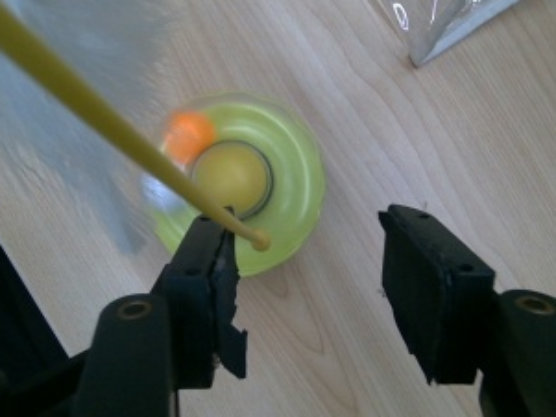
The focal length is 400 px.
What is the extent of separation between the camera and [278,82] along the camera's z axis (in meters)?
0.245

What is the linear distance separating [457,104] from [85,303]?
0.255 m

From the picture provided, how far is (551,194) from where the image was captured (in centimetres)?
26.0

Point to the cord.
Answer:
[72, 89]

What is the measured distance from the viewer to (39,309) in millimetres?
222

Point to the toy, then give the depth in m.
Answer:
(233, 181), 0.179 m

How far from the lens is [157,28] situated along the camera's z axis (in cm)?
23.9

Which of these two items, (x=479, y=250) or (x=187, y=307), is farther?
(x=479, y=250)

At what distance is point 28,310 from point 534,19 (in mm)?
366

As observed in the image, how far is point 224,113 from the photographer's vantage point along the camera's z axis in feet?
0.597

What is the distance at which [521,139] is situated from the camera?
0.853 ft

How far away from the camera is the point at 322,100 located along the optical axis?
9.71 inches

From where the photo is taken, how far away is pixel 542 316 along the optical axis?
0.220 ft

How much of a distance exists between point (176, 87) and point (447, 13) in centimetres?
17.6

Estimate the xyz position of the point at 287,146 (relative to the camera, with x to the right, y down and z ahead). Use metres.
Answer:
(0.004, -0.028, 0.183)

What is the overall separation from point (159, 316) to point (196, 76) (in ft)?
0.654

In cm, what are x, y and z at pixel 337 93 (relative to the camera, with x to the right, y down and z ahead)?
(3.6, -7.1, 24.8)

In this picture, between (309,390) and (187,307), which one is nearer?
(187,307)

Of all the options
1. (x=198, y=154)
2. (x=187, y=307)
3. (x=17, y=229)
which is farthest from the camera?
(x=17, y=229)
